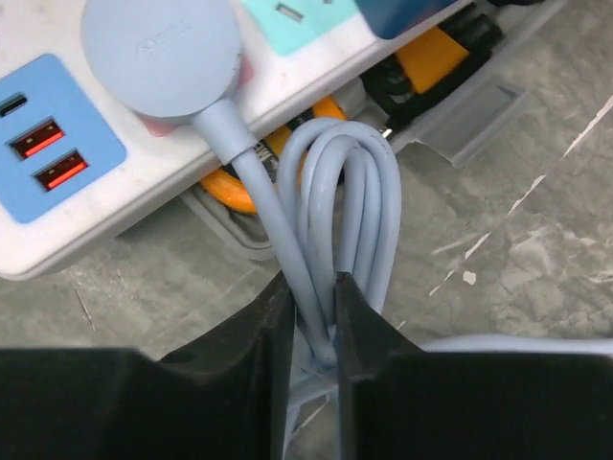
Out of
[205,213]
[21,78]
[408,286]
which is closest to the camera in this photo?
[21,78]

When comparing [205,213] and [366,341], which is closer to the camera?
[366,341]

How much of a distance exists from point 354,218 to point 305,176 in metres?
0.023

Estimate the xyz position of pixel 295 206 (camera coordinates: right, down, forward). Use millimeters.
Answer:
(-3, -7, 133)

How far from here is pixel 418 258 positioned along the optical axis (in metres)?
0.189

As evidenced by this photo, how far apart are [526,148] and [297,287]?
5.45 inches

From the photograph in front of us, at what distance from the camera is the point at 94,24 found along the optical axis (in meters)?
0.097

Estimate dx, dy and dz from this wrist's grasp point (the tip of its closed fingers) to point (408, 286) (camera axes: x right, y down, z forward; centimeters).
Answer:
(4.4, 0.8, 4.0)

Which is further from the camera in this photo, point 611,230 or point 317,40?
point 611,230

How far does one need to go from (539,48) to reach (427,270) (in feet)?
0.387

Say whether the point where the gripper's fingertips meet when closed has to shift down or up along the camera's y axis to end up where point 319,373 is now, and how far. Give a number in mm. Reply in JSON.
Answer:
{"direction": "down", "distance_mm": 32}

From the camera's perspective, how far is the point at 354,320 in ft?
0.313

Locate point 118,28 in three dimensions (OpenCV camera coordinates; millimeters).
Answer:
(-43, -47, 98)

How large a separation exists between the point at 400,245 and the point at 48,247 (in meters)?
0.134

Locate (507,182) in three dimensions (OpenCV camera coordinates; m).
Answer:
(0.095, -0.023, 0.191)

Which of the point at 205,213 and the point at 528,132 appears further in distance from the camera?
the point at 528,132

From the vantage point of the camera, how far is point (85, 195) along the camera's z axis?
114mm

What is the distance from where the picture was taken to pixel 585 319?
0.202 meters

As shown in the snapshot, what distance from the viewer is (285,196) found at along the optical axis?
0.429 feet

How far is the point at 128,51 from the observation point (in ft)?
0.324

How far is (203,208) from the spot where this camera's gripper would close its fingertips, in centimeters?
5.6

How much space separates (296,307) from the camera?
0.128m

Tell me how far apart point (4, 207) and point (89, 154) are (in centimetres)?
2.5

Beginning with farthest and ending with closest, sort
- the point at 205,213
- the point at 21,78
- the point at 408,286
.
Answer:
the point at 408,286, the point at 205,213, the point at 21,78

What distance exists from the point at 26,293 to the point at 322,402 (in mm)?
131

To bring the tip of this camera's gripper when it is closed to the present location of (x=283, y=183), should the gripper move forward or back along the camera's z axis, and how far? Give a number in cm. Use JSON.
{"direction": "back", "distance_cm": 1.9}

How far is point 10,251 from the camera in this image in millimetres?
113
